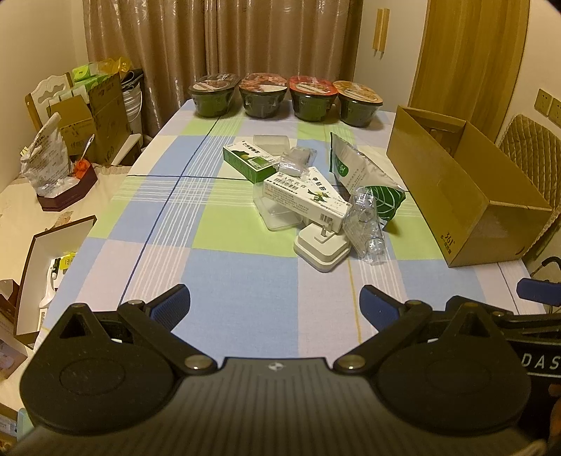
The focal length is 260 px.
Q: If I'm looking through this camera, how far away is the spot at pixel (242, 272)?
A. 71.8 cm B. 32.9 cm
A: B
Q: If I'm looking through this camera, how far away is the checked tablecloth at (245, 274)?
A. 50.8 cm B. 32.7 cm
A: B
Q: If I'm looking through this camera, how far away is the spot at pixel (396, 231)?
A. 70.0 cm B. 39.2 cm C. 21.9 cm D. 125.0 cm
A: B
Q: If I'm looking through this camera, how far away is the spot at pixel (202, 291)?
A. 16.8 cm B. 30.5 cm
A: B
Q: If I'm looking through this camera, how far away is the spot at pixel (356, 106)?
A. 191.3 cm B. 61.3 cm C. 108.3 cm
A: B
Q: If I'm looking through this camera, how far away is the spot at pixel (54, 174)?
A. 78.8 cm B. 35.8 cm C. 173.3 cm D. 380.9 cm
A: A
